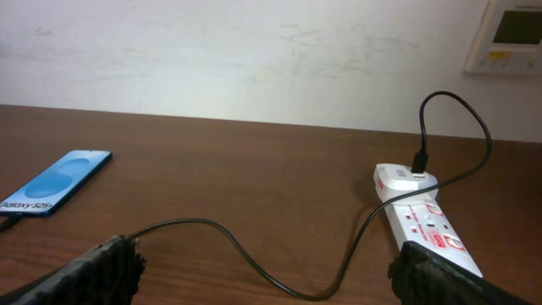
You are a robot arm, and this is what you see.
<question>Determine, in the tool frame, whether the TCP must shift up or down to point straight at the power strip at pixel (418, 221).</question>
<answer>It's down.</answer>
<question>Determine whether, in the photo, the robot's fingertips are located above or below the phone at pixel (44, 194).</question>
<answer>The robot's fingertips appear below the phone at pixel (44, 194) in the photo.</answer>
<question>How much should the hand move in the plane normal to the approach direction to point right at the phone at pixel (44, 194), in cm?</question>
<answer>Move 30.5 cm to the left and 13.4 cm down.</answer>
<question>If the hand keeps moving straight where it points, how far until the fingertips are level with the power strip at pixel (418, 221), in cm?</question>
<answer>Something like 18.9 cm.</answer>
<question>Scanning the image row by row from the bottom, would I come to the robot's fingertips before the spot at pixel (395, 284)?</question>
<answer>No.</answer>
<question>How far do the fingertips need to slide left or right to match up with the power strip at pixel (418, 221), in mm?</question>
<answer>From here, 176 mm to the right.</answer>
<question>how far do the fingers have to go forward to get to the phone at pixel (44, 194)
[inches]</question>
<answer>9.3 in in the pointing direction.</answer>
